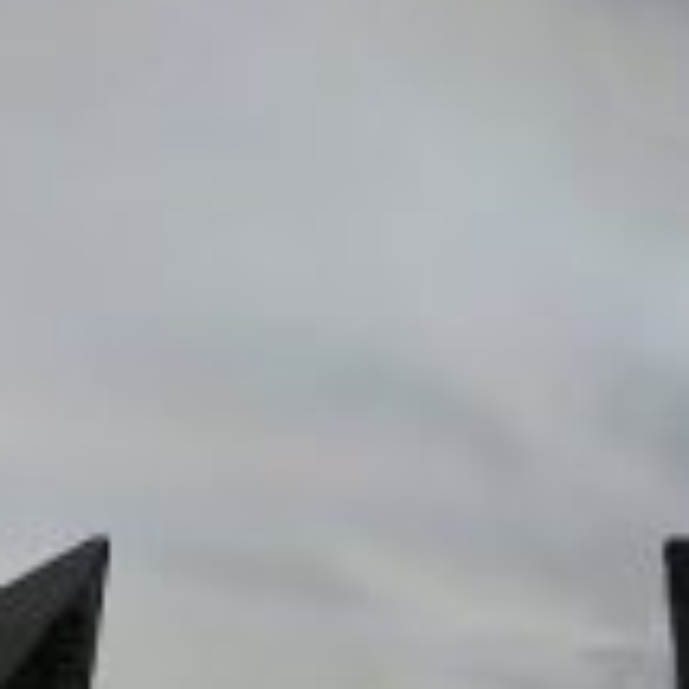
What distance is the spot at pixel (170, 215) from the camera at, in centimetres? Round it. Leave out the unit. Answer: 24
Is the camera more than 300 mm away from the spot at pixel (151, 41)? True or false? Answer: false
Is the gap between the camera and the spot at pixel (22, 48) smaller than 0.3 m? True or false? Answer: true
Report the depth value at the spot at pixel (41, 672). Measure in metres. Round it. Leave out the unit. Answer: 0.17
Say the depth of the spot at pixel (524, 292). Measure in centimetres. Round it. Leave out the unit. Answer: 21
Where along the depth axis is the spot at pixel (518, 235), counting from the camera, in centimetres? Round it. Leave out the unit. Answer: 21
